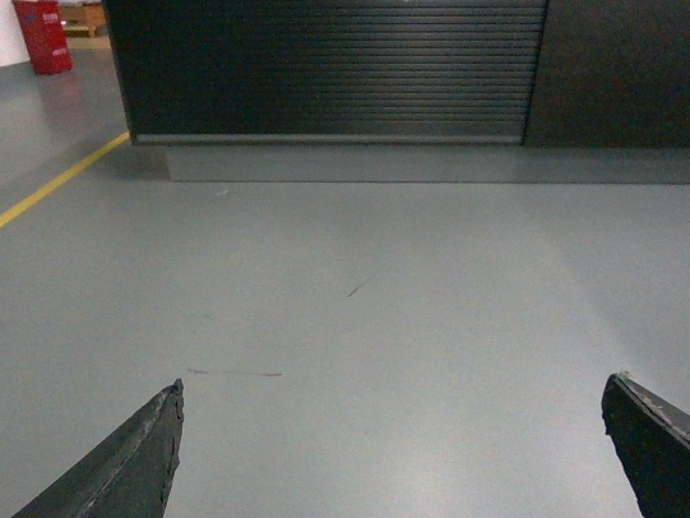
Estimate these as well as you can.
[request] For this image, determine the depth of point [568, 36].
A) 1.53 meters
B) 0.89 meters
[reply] A
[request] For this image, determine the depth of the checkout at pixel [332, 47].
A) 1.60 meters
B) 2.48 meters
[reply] A
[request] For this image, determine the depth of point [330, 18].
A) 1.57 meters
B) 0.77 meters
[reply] A
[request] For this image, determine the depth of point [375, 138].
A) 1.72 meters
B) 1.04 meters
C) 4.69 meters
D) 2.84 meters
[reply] A
